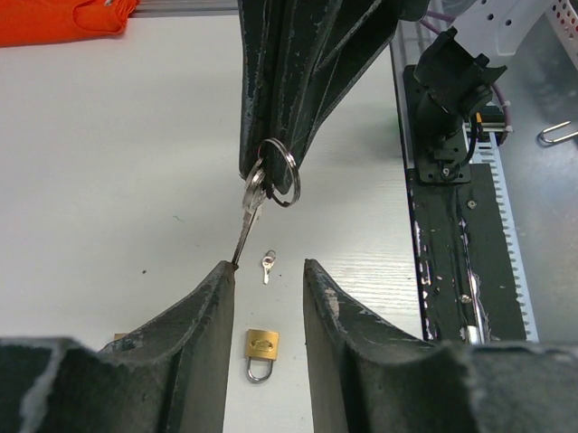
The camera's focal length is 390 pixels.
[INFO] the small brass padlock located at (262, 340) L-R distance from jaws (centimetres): left: 0.9
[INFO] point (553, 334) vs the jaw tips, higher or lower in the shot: lower
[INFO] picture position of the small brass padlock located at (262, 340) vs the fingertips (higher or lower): lower
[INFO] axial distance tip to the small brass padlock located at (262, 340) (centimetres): 9.9
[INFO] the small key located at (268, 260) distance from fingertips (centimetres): 35.4
